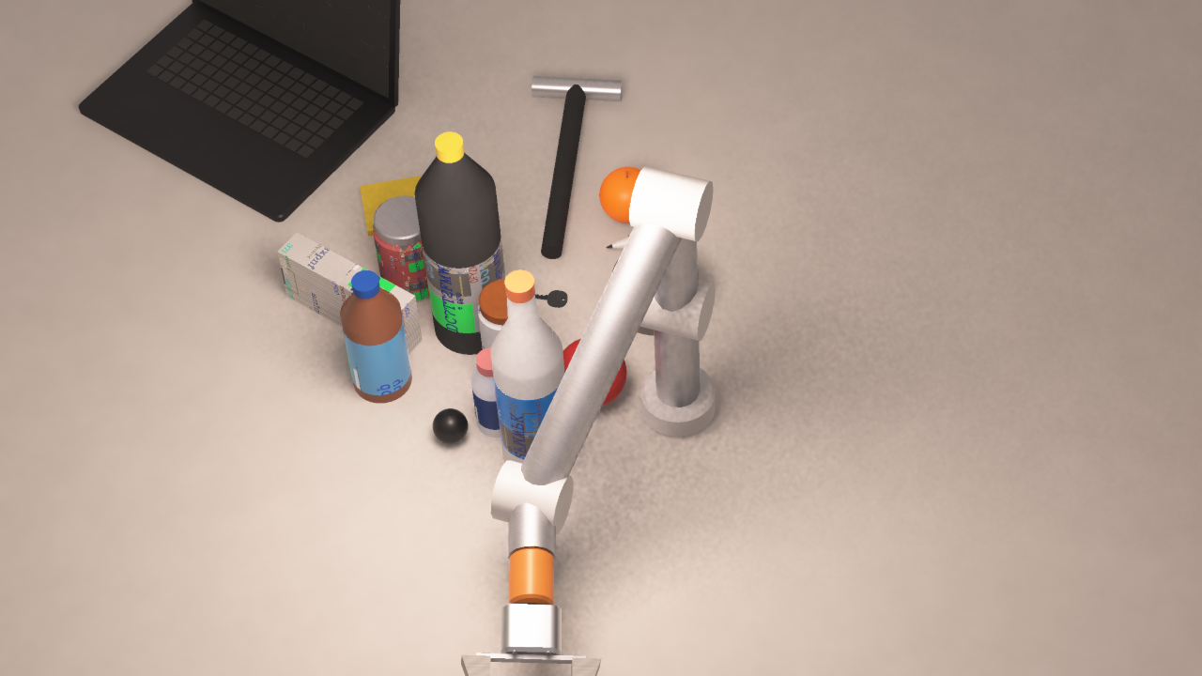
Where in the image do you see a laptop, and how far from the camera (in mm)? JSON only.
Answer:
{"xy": [258, 93], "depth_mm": 3129}

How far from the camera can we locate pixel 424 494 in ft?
9.061

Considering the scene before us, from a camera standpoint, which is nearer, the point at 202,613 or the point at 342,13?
the point at 202,613

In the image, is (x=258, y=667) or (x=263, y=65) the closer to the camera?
(x=258, y=667)

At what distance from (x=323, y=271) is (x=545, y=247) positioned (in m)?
0.267

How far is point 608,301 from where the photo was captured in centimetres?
254.7

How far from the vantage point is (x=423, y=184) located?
2.704 meters

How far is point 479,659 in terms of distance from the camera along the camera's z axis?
8.217ft

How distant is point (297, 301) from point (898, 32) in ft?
2.748

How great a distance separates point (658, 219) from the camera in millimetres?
2516

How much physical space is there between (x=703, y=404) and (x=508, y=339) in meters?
0.281

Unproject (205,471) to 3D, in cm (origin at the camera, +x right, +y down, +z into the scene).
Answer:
(-43.9, 14.8, 279.2)

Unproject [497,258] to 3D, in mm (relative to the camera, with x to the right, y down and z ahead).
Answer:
(-115, -88, 2782)

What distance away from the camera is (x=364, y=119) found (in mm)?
3096

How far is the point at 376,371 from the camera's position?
9.166 feet

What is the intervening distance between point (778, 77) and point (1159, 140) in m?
0.470

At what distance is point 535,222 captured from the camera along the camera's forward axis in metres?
2.998

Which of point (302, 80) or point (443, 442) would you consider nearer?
point (443, 442)
